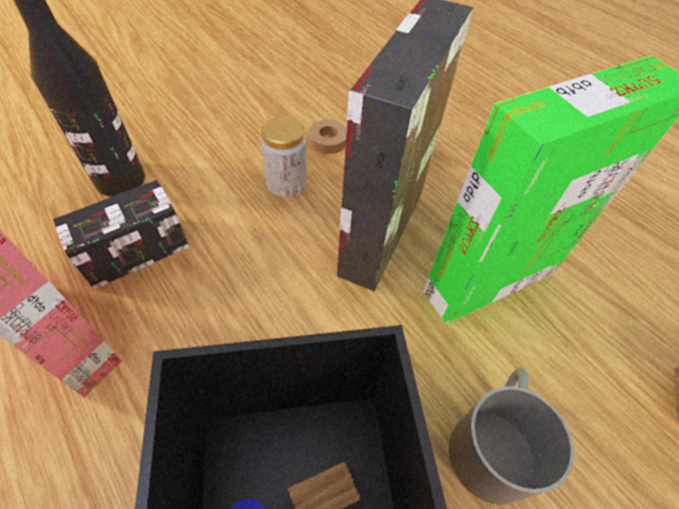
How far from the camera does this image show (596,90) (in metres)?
0.362

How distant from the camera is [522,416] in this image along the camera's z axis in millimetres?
457

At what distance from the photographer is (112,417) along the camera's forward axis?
0.470 metres

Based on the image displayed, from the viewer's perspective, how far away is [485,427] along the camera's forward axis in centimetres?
47.7

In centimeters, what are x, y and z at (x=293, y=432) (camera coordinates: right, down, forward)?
(-4.9, 19.2, 46.6)

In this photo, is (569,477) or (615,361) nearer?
(569,477)

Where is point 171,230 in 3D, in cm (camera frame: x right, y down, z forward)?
(-21.9, -3.1, 56.6)

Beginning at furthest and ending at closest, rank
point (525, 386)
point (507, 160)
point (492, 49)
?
1. point (492, 49)
2. point (525, 386)
3. point (507, 160)

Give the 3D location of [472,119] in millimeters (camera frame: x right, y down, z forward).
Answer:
(247, -251, 806)

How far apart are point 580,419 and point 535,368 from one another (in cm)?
6.9

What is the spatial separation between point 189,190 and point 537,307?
531 mm

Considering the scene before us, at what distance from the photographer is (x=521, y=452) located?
464 millimetres

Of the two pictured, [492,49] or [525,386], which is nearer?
[525,386]

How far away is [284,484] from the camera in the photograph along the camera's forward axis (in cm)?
43.7

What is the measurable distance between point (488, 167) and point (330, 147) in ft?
1.265

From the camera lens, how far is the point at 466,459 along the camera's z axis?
414 mm

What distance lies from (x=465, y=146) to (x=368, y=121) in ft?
1.434

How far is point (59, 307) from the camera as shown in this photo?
39.0cm

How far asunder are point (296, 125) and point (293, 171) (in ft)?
0.211

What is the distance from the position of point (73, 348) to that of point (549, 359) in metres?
0.532

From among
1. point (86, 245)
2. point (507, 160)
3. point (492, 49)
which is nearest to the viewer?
point (507, 160)

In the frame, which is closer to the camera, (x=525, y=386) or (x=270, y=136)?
(x=525, y=386)

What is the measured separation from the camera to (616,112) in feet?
1.133
